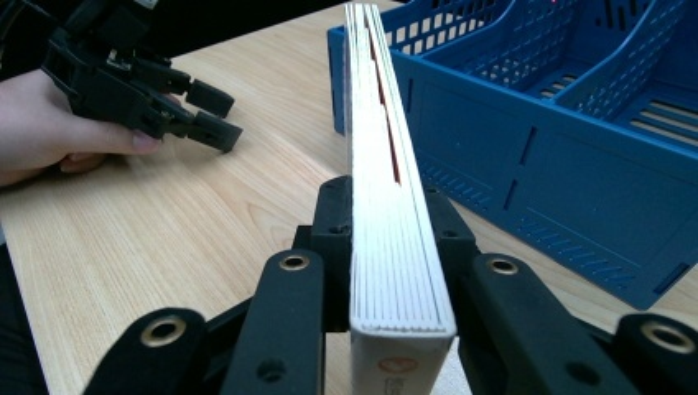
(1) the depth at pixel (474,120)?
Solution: Estimated at 207 mm.
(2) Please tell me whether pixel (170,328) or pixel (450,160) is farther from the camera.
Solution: Pixel (450,160) is deeper.
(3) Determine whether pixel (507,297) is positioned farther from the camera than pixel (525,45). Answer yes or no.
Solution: no
